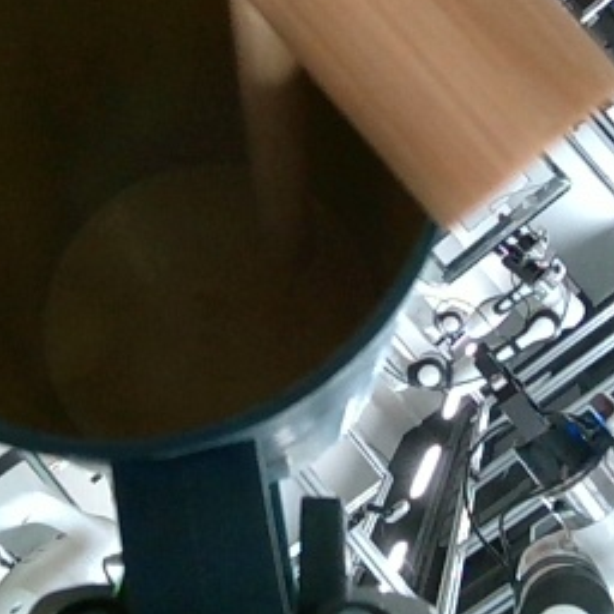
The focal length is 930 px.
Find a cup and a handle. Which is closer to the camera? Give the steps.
Cup: pixel (27, 209), depth: about 17.3 cm
Handle: pixel (209, 581), depth: about 11.4 cm
Comparison: 11.4 < 17.3
Closer: handle
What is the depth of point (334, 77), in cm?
10.3
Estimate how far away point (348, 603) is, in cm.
12.2
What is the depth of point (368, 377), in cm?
12.8
